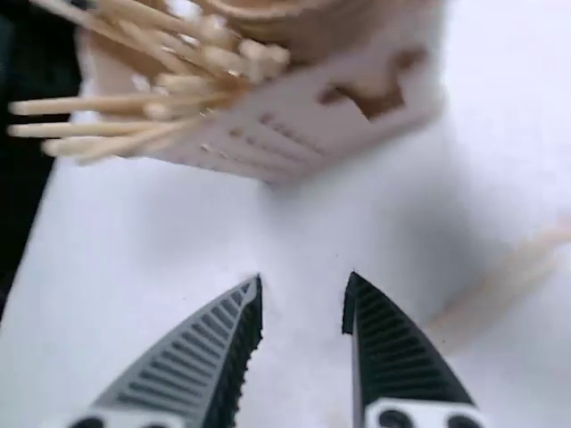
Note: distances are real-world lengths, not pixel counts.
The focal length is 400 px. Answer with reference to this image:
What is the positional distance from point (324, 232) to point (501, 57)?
0.511 feet

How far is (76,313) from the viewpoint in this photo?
0.366m

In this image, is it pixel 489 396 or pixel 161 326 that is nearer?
pixel 489 396

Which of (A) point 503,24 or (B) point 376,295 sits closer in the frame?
(B) point 376,295

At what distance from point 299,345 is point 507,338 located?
0.441ft

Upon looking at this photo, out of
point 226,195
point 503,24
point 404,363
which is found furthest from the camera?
point 226,195

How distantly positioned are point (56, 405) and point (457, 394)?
40.7 cm

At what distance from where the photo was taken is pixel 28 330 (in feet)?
1.269

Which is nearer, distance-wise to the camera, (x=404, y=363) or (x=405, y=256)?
(x=404, y=363)

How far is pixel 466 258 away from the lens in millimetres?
257

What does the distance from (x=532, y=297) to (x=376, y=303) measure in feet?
0.595

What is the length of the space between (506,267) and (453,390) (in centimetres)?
19.5

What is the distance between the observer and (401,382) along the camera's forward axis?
88mm

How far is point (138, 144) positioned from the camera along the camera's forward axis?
145 mm

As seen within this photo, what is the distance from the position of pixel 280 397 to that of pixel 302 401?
1.6 cm

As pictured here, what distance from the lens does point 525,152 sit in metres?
0.245

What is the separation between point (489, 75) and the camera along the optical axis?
252mm

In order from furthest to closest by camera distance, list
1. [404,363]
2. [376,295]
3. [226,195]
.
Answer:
[226,195] → [376,295] → [404,363]

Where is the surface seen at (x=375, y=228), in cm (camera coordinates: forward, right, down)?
(27.5, 6.7, 1.3)

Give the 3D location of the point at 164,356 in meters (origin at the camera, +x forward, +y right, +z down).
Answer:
(0.097, -0.027, 0.035)

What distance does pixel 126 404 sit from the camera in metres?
0.082

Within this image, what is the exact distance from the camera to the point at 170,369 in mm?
93

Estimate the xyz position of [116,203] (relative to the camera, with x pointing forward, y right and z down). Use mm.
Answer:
(347, -137, -5)
